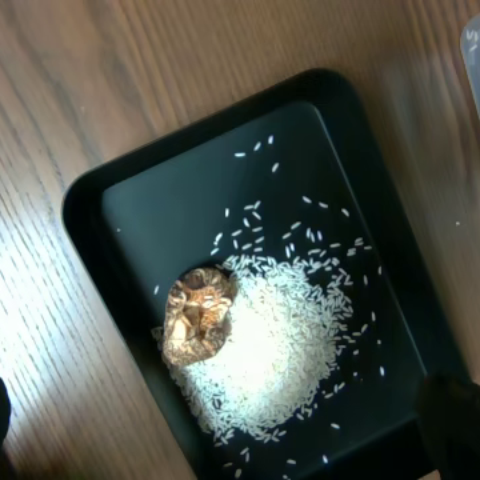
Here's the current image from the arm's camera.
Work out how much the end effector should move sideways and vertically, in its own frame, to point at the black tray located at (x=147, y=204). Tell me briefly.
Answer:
You'd move 4.3 cm left and 3.2 cm down.
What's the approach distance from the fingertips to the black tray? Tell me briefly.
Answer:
It's 19.5 cm.
